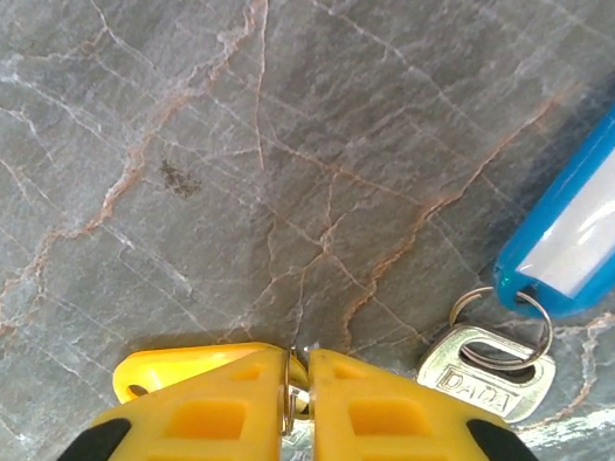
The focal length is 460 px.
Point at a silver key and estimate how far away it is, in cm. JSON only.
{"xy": [508, 398], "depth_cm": 9.1}
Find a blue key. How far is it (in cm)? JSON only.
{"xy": [599, 219], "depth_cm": 7.4}
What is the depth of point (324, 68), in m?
0.08
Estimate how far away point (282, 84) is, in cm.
8.2
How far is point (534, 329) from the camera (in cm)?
8.7
